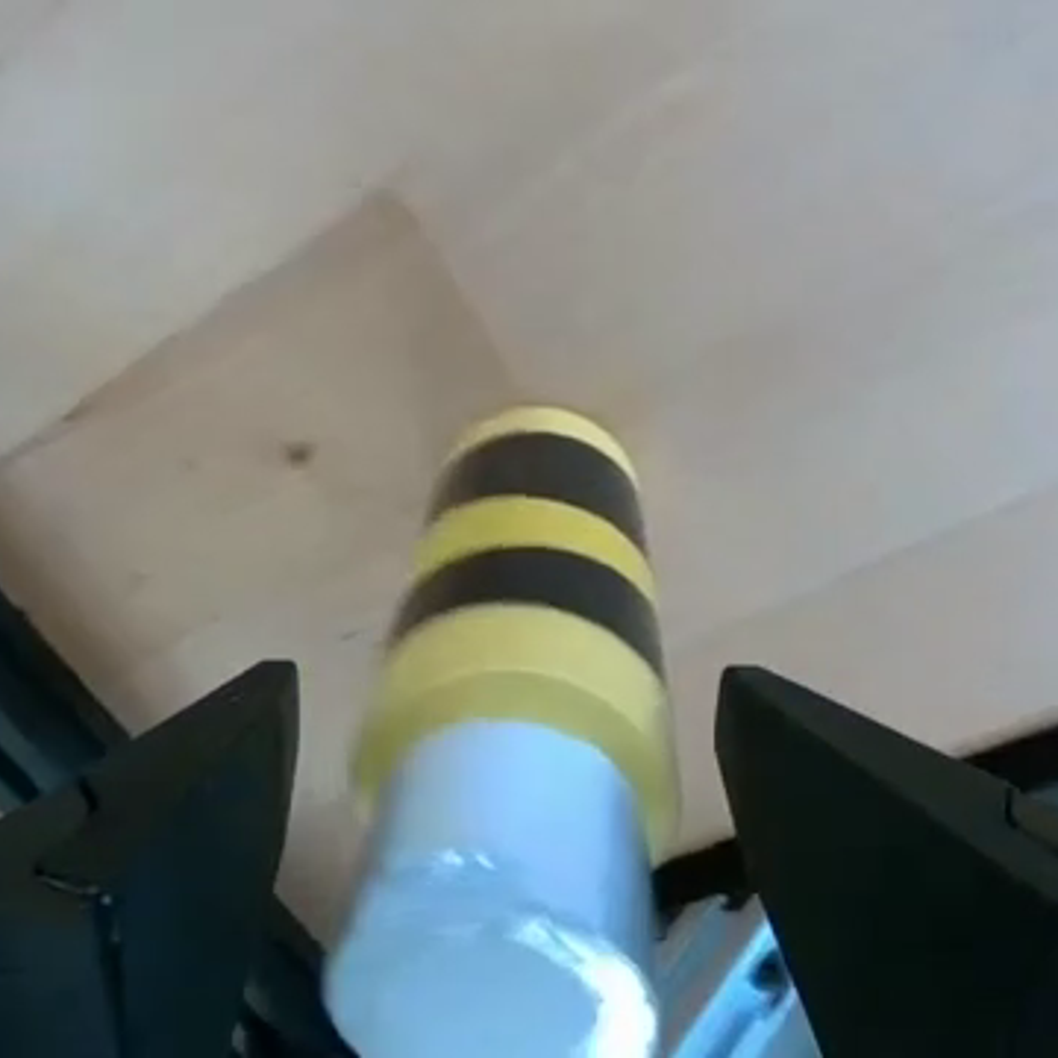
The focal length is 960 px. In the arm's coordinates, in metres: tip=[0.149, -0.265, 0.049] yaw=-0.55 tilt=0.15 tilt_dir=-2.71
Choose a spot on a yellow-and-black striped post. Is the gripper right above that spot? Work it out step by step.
Yellow-and-black striped post: at (524, 601)
Going straight down, the gripper lands at: (505, 704)
Offset right in the picture ≈ 0.001 m
Offset up in the picture ≈ 0.017 m
Picture right, in the arm's axes = (cos(yaw), sin(yaw)) = (cos(-0.55), sin(-0.55)) = (0.853, -0.523)
Picture up, in the arm's axes = (-sin(yaw), cos(yaw)) = (0.523, 0.853)
Move = offset right × picture right + offset up × picture up = 0.001 × (0.853, -0.523) + 0.017 × (0.523, 0.853) = (0.010, 0.014) m
New position = tip + move = (0.149, -0.265) + (0.010, 0.014) = (0.159, -0.251) m
Distance to move = √(0.010² + 0.014²) = 0.017 m
Lined up (within 0.02 m)? 0.017 < 0.02, so yes
